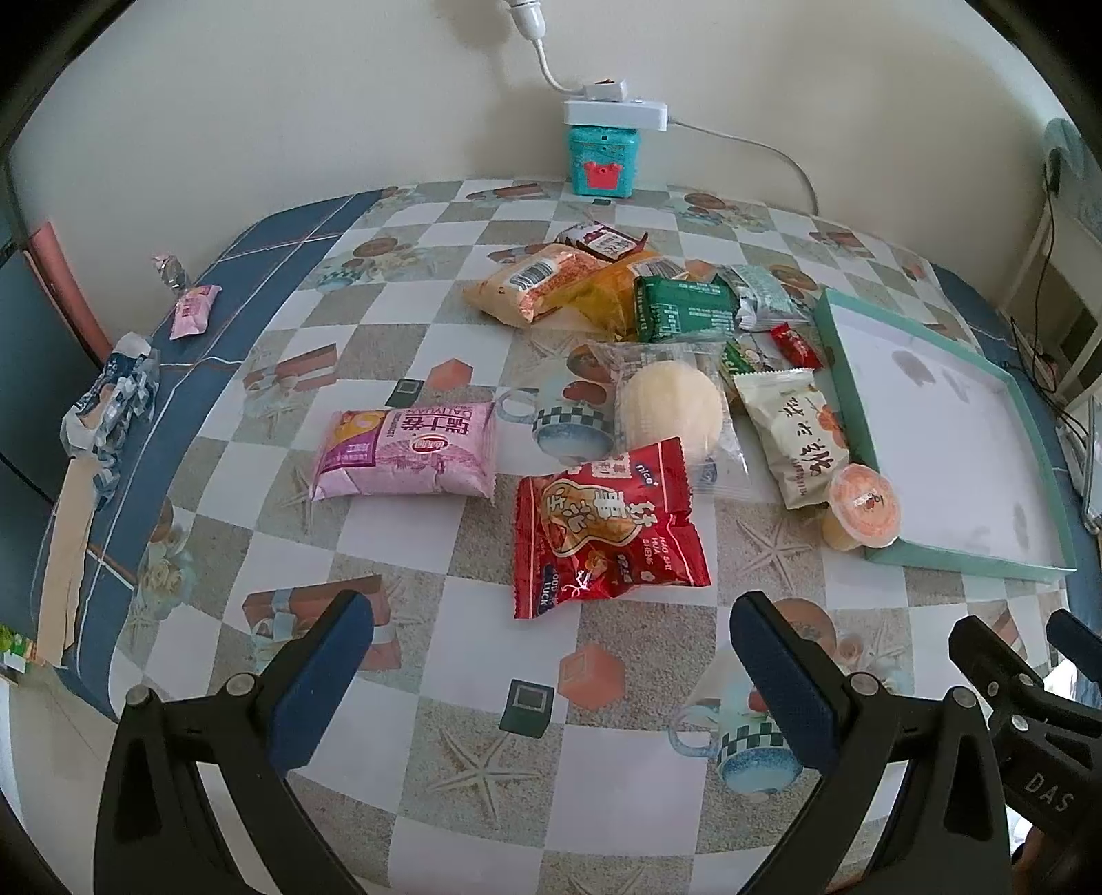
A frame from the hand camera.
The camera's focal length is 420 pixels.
Would a rightward swipe starting at the round bun, as seen by the camera, head toward the pink sachet at (438, 449)?
No.

Keeping the round bun visible while masking the pink sachet at (438, 449), from which side of the image should a card slide in: left or right?
Left.

